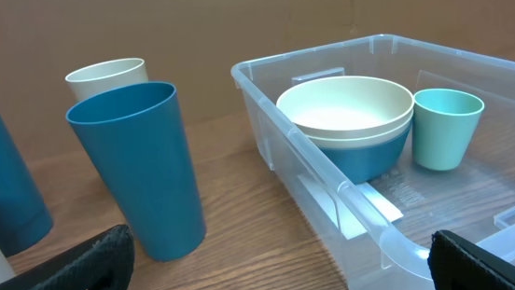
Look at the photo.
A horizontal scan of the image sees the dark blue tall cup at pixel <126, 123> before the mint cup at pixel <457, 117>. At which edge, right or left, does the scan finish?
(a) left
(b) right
(b) right
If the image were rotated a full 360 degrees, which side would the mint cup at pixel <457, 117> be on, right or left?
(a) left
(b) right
(b) right
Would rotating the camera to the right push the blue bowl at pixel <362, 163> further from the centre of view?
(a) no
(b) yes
(a) no
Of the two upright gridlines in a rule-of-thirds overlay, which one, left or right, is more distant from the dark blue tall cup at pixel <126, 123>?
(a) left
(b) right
(b) right
